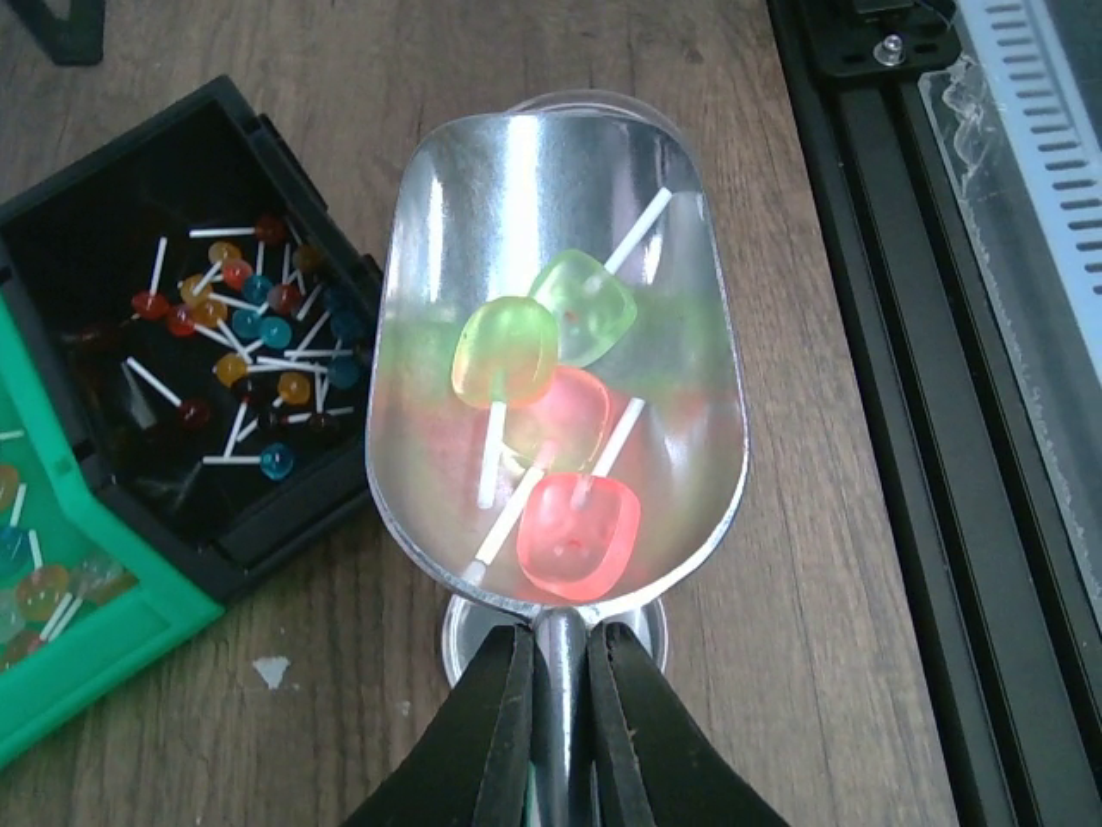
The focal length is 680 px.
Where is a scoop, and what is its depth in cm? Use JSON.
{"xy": [510, 190], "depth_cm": 13.4}
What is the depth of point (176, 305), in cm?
32.2
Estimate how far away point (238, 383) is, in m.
0.306
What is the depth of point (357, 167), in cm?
36.0
